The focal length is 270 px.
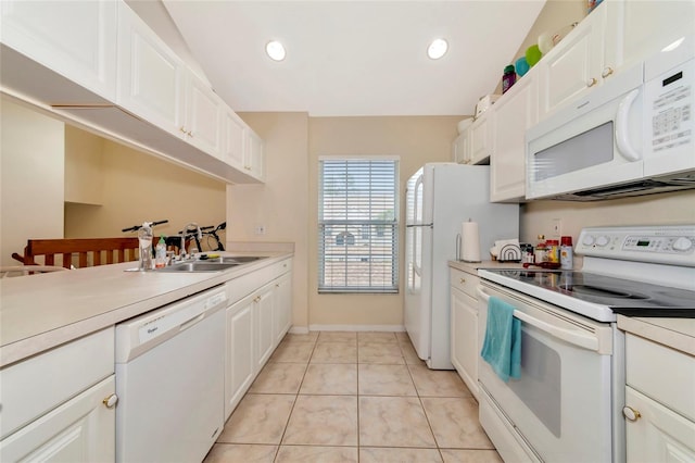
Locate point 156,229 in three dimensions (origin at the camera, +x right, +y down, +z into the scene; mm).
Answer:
(-2638, -23, 3670)

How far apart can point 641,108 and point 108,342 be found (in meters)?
1.91

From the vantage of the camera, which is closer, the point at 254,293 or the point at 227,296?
the point at 227,296

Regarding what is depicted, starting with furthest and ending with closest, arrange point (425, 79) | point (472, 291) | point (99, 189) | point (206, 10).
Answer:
1. point (99, 189)
2. point (425, 79)
3. point (206, 10)
4. point (472, 291)

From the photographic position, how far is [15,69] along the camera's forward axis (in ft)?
2.98

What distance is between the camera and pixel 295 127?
3002mm

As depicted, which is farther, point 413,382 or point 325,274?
point 325,274

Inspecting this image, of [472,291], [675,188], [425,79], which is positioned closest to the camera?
[675,188]

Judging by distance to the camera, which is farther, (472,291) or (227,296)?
(472,291)

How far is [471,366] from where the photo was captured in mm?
1758

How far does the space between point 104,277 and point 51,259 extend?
186 cm

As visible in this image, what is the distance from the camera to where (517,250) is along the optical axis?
6.61 feet

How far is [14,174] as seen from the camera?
8.68 ft

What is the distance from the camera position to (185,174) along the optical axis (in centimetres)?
359

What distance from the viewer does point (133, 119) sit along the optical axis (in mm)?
1308

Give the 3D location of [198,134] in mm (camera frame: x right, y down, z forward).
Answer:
(-1006, -655, 1787)

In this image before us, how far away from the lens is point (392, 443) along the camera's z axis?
4.75ft

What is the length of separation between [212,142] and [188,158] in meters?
0.21

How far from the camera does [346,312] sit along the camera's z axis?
10.1 ft

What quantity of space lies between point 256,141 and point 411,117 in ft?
5.72

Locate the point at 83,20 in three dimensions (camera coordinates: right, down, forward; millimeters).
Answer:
(-1009, -806, 1012)

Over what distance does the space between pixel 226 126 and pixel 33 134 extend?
2395 millimetres

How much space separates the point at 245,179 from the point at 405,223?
181 cm
